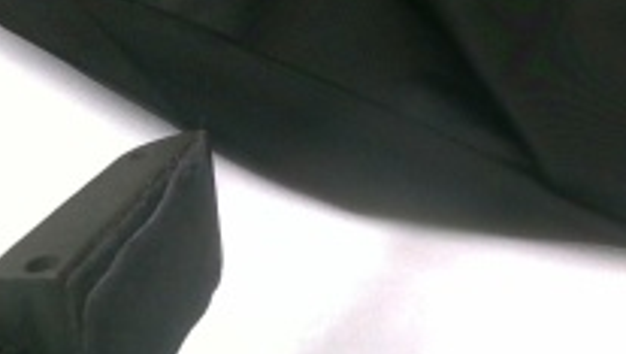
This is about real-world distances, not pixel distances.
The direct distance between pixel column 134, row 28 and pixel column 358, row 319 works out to 9.0 cm.
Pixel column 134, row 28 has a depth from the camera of 16.8 cm.
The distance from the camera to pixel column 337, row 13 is 18.0 cm.
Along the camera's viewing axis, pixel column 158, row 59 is 16.7 cm out.
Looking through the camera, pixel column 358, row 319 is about 14.4 cm away.
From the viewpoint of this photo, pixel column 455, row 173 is 15.3 cm away.
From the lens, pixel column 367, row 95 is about 16.2 cm away.
